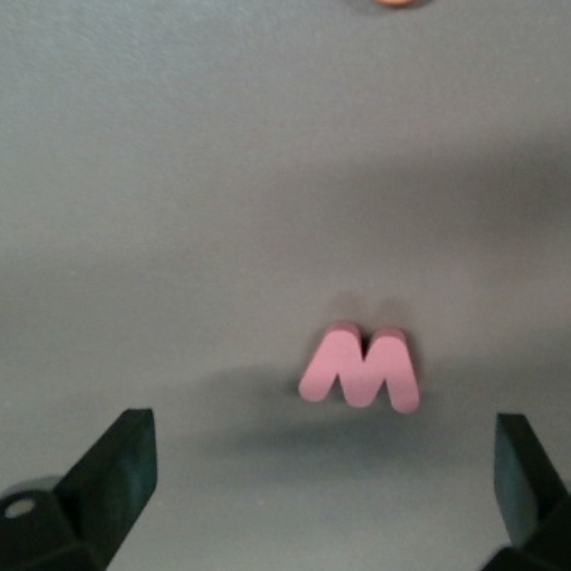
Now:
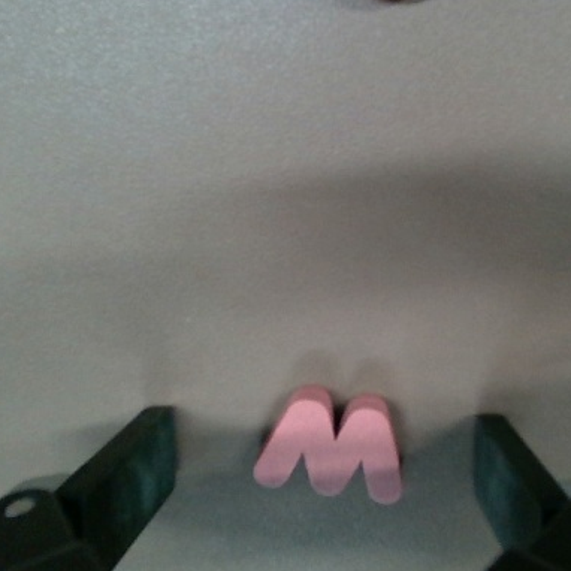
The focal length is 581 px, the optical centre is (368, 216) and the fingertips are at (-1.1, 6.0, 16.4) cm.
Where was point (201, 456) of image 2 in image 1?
[256, 377]
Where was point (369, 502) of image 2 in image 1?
[392, 412]
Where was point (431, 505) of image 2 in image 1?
[445, 416]
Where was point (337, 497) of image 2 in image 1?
[366, 407]
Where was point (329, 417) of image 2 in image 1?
[358, 344]
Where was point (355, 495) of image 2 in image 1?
[381, 405]
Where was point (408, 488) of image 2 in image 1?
[425, 401]
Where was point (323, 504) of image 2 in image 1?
[356, 416]
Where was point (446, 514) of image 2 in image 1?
[456, 423]
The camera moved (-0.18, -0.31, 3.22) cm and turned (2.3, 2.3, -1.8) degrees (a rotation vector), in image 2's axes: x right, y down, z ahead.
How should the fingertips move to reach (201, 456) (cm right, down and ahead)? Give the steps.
Match in image 1: (256, 377)
Lens distortion: small
Corrected for the turn = (256, 377) rotated by (-2.3, -2.3, 1.8) degrees = (225, 400)
Disparity in y = 400 - 456 = -56 px
Pixels from centre = 400 - 216 = 184 px
Depth = (focal length · move down - pixels from centre · move ahead) / disparity = (581 · (-0.31) - 184 · 3.22) / (-56) = (-180.11 - 592.48) / (-56) = -772.59 / (-56) = 13.8 cm
Right of the camera = (x - centre x) · depth / focal length = (201 - 368) · 13.8 / 581 = -4.0 cm
Down from the camera = (y - centre y) · depth / focal length = (456 - 216) · 13.8 / 581 = 5.7 cm
Offset = (right, down, depth) - fingertips = (-4.0, 5.7, 13.8) - (-1.1, 6.0, 16.4) = (-2.9, -0.3, -2.6) cm
Between the fingers? maybe
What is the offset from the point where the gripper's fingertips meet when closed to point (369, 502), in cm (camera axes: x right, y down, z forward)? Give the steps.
Match in image 1: (392, 412)
Lens distortion: small
Corrected for the turn = (392, 412) rotated by (-2.3, -2.3, 1.8) degrees = (362, 439)
Disparity in y = 439 - 502 = -63 px
Pixels from centre = 439 - 216 = 223 px
Depth = (focal length · move down - pixels from centre · move ahead) / disparity = (581 · (-0.31) - 223 · 3.22) / (-63) = (-180.11 - 718.06) / (-63) = -898.17 / (-63) = 14.3 cm
Right of the camera = (x - centre x) · depth / focal length = (369 - 368) · 14.3 / 581 = 0.0 cm
Down from the camera = (y - centre y) · depth / focal length = (502 - 216) · 14.3 / 581 = 7.0 cm
Offset = (right, down, depth) - fingertips = (0.0, 7.0, 14.3) - (-1.1, 6.0, 16.4) = (1.1, 1.0, -2.1) cm
Between the fingers? yes
